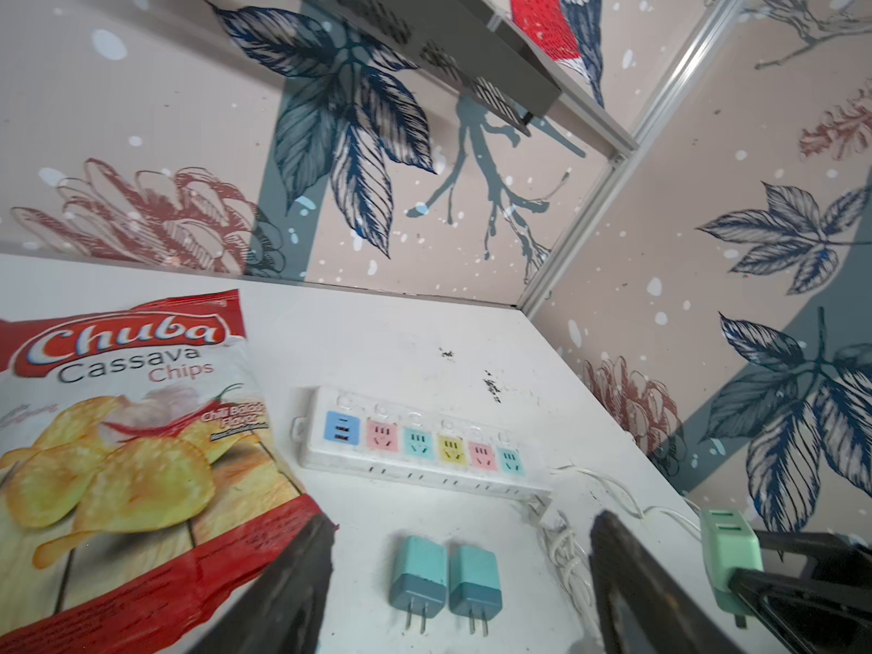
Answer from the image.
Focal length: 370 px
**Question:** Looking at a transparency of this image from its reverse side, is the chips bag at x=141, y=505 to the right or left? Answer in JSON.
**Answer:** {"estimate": "right"}

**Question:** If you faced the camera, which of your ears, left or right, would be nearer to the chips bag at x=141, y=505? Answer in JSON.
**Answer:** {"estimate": "right"}

